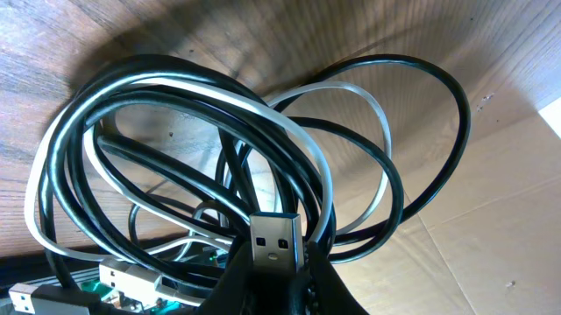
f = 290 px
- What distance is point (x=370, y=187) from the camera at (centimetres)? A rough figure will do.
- 82 cm
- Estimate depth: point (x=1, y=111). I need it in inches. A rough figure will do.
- 4 in
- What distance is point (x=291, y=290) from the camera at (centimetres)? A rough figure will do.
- 6 cm
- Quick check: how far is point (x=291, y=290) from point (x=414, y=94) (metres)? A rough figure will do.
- 0.22 m
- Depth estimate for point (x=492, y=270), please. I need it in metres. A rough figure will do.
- 0.74 m
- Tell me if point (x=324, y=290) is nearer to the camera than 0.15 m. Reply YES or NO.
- YES
